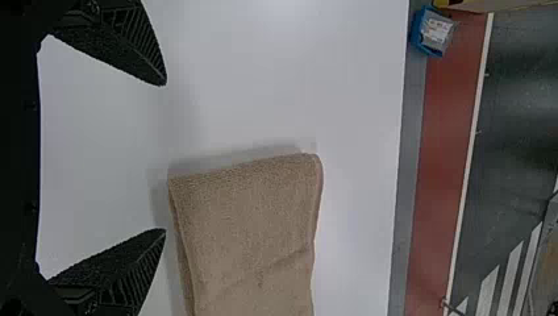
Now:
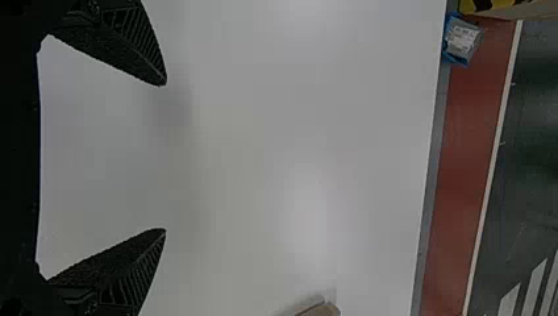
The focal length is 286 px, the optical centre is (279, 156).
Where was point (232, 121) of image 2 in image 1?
[201, 109]
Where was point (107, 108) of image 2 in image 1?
[75, 98]
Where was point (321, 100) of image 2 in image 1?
[289, 88]
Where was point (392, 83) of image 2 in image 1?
[358, 71]
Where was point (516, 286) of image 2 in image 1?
[495, 269]
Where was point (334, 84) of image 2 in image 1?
[301, 73]
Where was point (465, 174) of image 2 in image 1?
[444, 163]
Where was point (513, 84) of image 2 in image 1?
[487, 75]
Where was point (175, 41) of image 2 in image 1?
hidden
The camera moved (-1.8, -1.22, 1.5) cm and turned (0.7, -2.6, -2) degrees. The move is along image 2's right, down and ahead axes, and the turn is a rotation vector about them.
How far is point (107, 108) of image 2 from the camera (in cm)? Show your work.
In image 1: (75, 98)
Lens distortion: small
With the camera's turn undone = (75, 98) rotated by (-0.7, 2.6, 2) degrees = (96, 97)
Parallax in x = 96 − 107 = -11 px
Pixels from centre = 96 − 279 = -183 px
Depth = (focal length × move right − pixels from centre × move ahead) ÷ parallax = (286 × (-1.8) − (-183) × 1.5) ÷ (-11) = (-514.8 − (-274.5)) ÷ (-11) = -240.3 ÷ (-11) = 21.8 cm
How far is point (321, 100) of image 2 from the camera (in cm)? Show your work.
In image 1: (289, 88)
Lens distortion: small
With the camera's turn undone = (289, 88) rotated by (-0.7, 2.6, 2) degrees = (304, 92)
Parallax in x = 304 − 321 = -17 px
Pixels from centre = 304 − 279 = 25 px
Depth = (focal length × move right − pixels from centre × move ahead) ÷ parallax = (286 × (-1.8) − 25 × 1.5) ÷ (-17) = (-514.8 − 37.5) ÷ (-17) = -552.3 ÷ (-17) = 32.5 cm
